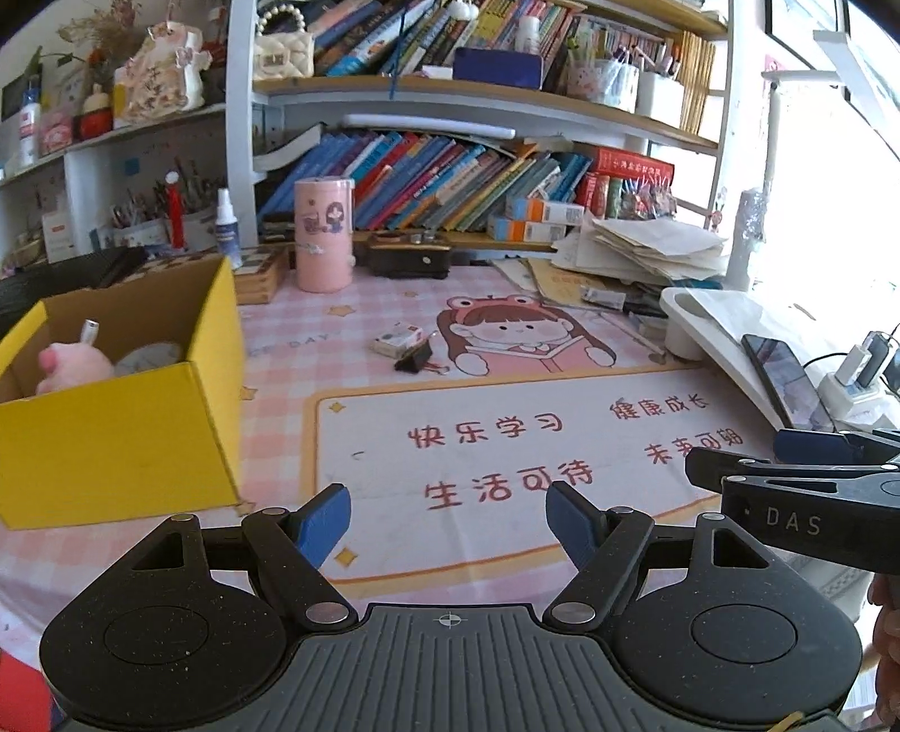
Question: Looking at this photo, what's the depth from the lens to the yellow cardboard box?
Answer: 193 millimeters

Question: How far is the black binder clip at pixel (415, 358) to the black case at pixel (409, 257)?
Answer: 264 millimeters

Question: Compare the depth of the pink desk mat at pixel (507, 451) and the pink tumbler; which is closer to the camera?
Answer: the pink desk mat

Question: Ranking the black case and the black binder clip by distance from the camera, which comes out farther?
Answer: the black case

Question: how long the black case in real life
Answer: 130 millimeters

